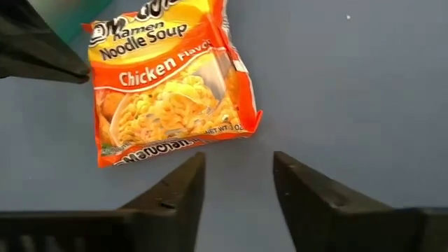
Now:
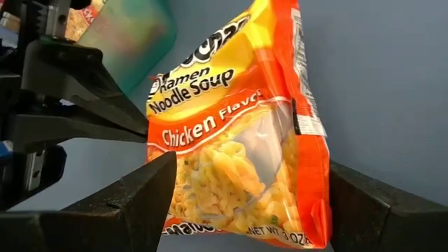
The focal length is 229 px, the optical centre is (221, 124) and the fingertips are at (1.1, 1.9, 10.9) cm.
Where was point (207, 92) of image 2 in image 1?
[163, 40]
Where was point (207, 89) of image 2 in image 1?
[163, 39]
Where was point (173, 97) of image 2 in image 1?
[127, 45]
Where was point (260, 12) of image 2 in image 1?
out of view
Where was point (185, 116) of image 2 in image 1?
[144, 59]
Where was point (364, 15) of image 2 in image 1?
out of view
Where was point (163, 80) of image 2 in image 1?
[112, 28]
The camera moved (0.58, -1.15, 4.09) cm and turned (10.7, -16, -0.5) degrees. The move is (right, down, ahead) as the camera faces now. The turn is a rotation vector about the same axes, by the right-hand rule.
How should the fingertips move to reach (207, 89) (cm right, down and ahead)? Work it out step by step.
Match in image 1: (163, 39)
Lens distortion: too large to triangulate
Depth by eye ≈ 11.8 cm
Right of the camera = (x − centre x) × depth / focal length = (207 − 221) × 11.8 / 229 = -0.7 cm
Down from the camera = (y − centre y) × depth / focal length = (89 − 124) × 11.8 / 229 = -1.8 cm
Offset = (right, down, depth) − fingertips = (-0.7, -1.8, 11.8) − (1.1, 1.9, 10.9) = (-1.8, -3.7, 0.9) cm
Would the fingertips close on that exact spot? no
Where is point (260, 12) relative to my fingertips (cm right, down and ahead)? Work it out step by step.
Match in image 1: out of view, so can't triangulate
Depth by eye ≈ 9.6 cm
Right of the camera = (x − centre x) × depth / focal length = (260 − 221) × 9.6 / 229 = 1.6 cm
Down from the camera = (y − centre y) × depth / focal length = (12 − 124) × 9.6 / 229 = -4.7 cm
Offset = (right, down, depth) − fingertips = (1.6, -4.7, 9.6) − (1.1, 1.9, 10.9) = (0.5, -6.6, -1.3) cm
Would the fingertips close on that exact spot? no
